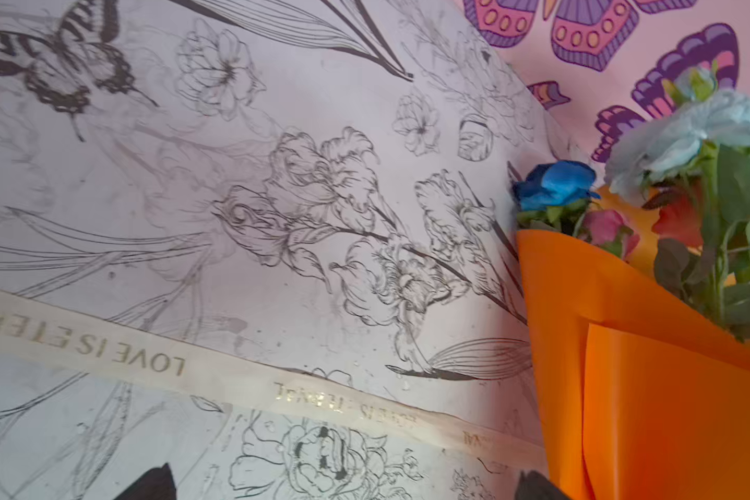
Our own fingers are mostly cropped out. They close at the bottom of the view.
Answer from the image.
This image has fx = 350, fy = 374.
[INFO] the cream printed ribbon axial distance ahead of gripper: 7.8 cm.
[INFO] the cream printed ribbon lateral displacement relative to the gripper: 14.9 cm to the left.
